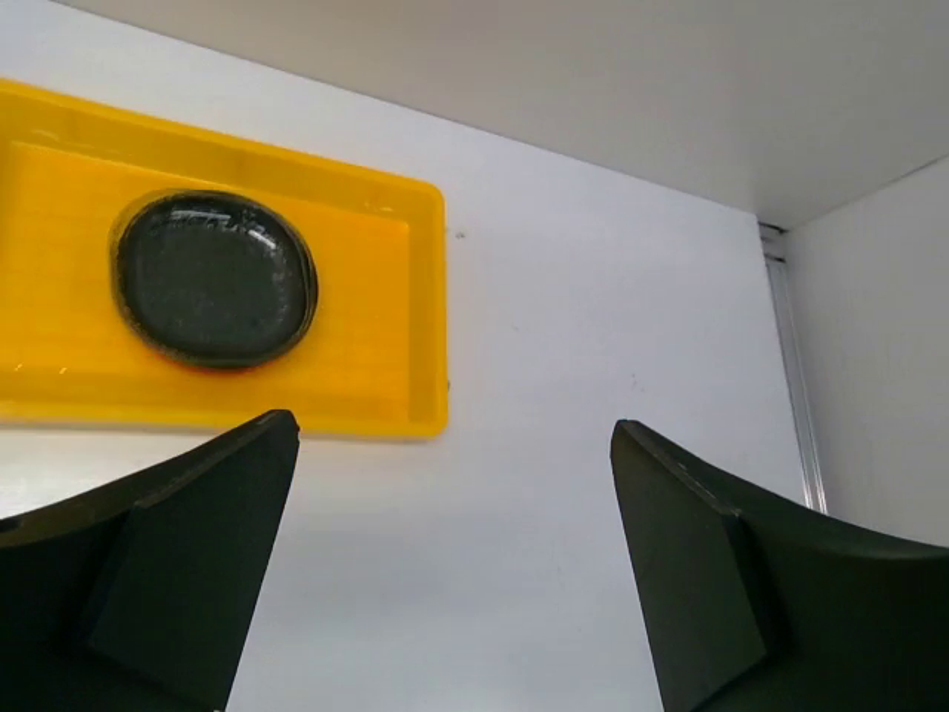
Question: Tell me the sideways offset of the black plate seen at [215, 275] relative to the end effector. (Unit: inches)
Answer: 7.9 inches to the left, approximately.

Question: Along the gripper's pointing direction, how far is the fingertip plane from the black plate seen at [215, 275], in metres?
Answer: Close to 0.259 metres.

